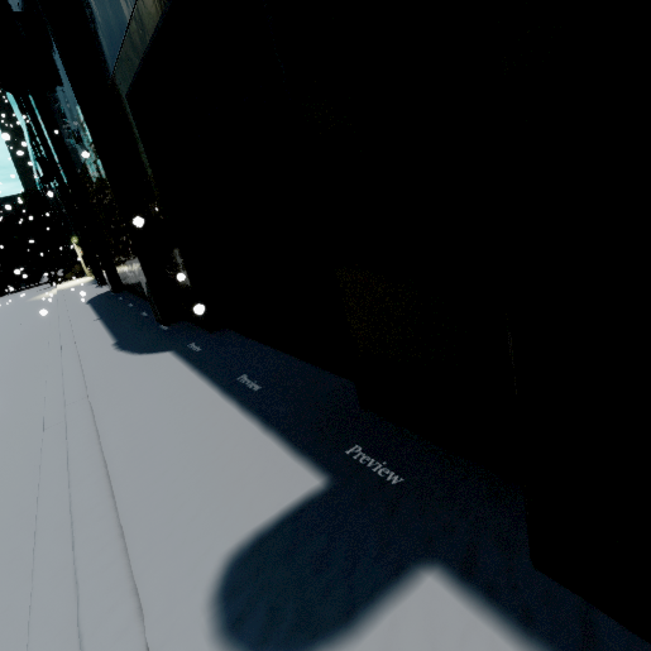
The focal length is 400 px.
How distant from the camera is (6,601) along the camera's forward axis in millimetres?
3218

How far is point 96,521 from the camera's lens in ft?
11.2

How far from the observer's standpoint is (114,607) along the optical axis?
8.49 feet

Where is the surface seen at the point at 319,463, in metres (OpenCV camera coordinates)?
(-0.06, 1.21, 3.55)

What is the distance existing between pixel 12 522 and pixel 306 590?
12.2 feet

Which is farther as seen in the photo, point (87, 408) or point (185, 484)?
point (87, 408)

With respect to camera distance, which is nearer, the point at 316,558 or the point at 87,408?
the point at 316,558

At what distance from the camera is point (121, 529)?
10.9 feet

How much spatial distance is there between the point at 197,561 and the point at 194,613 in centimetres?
39

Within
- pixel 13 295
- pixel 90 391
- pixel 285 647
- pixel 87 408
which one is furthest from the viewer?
pixel 13 295

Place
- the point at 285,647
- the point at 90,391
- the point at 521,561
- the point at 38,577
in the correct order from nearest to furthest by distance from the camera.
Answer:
1. the point at 285,647
2. the point at 521,561
3. the point at 38,577
4. the point at 90,391

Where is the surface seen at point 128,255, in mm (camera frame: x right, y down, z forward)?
(-6734, -2348, 13541)

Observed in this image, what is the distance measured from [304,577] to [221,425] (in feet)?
7.59

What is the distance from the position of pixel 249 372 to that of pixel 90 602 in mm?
3376

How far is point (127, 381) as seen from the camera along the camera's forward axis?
668 cm

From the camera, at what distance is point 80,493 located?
3.86 m

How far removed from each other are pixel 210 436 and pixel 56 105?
15.9 m

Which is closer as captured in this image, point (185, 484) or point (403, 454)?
point (403, 454)

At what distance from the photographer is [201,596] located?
2.57m

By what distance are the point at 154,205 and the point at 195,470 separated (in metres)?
6.15

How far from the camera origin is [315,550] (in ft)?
8.90

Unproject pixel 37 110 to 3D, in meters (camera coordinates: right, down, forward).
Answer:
(-11.31, -8.39, 15.43)

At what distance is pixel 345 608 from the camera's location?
2300mm
